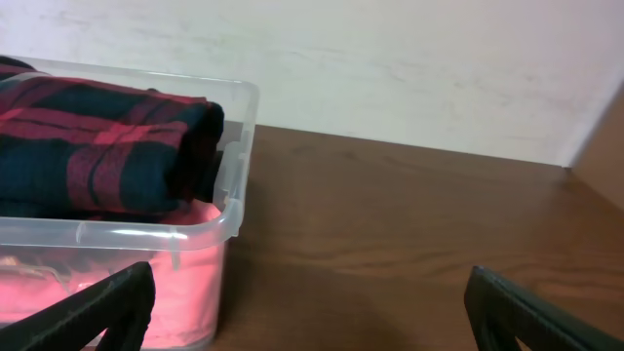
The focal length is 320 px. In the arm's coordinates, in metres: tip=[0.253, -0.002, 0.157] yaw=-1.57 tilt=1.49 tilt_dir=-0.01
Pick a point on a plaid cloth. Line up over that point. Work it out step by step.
Plaid cloth: at (109, 145)
Going straight down, the gripper lands: below the picture
Gap right in the picture ~ -0.111 m
Gap up in the picture ~ 0.093 m
Picture right, in the arm's axes = (cos(yaw), sin(yaw)) = (cos(-1.57), sin(-1.57)) = (0.001, -1.000)
Picture up, in the arm's axes = (-sin(yaw), cos(yaw)) = (1.000, 0.001)
Move = gap right * picture right + gap up * picture up = -0.111 * (0.001, -1.000) + 0.093 * (1.000, 0.001) = (0.093, 0.111) m
New position = tip + move = (0.253, -0.002) + (0.093, 0.111) = (0.346, 0.109) m
Length of the move = sqrt(0.093**2 + 0.111**2) = 0.145 m
Already lined up (within 0.02 m)? 0.145 >= 0.02, so no
